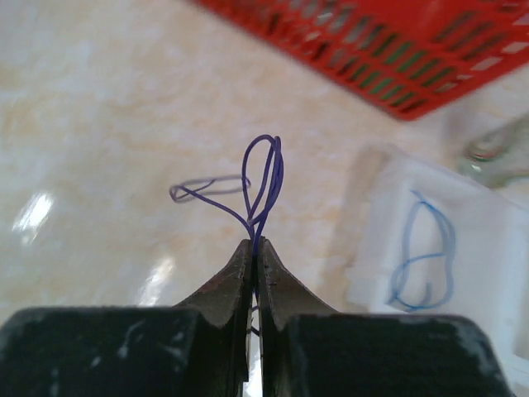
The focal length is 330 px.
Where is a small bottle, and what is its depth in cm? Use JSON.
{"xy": [494, 159], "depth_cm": 34.6}
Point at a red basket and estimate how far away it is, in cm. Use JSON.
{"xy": [410, 55], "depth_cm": 29.8}
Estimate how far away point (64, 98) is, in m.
0.318
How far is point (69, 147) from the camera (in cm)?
30.8
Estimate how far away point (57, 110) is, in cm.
31.4
